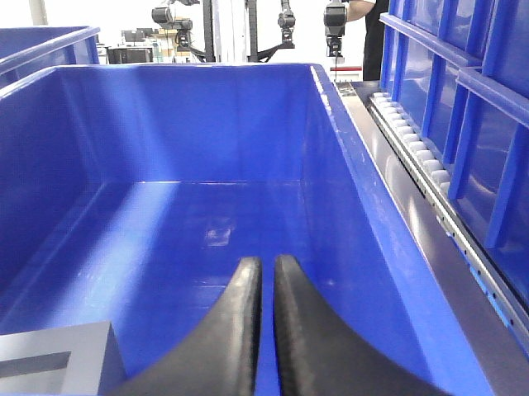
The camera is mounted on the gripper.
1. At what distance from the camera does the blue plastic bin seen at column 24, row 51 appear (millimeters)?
610 mm
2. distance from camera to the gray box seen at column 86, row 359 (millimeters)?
239 mm
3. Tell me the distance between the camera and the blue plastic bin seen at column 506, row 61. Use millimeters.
423 mm
